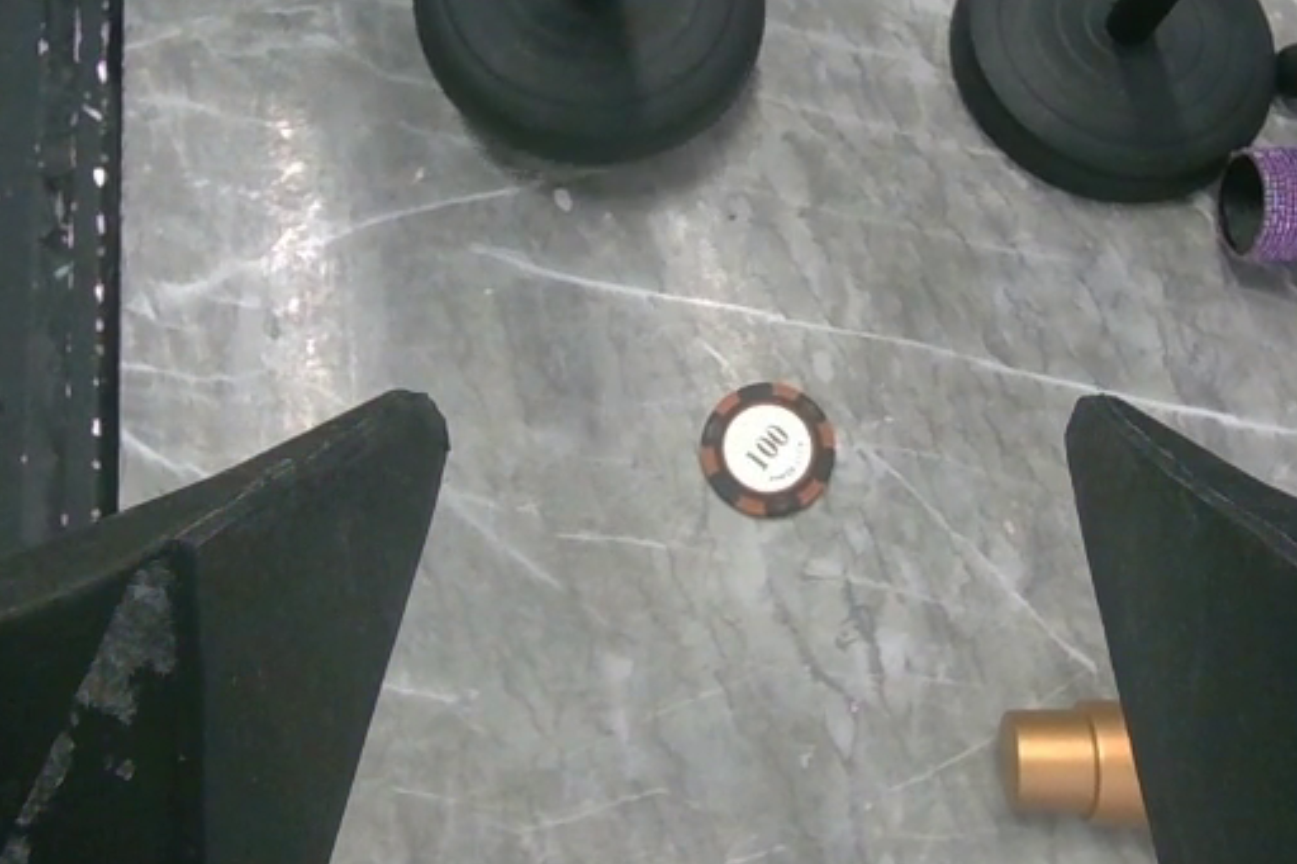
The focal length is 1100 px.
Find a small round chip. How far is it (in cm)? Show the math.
Location: (771, 432)
Endpoints: (767, 383), (767, 518)
Apparent size = 518 − 383 = 135 px
Real size ≈ 4.0 cm
Distance from the camera = focal length × real size / apparent size = 1100 × 4.0 / 135 = 32.6 cm
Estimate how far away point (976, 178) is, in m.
0.370
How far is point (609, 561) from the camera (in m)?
0.314
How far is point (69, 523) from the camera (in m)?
0.301
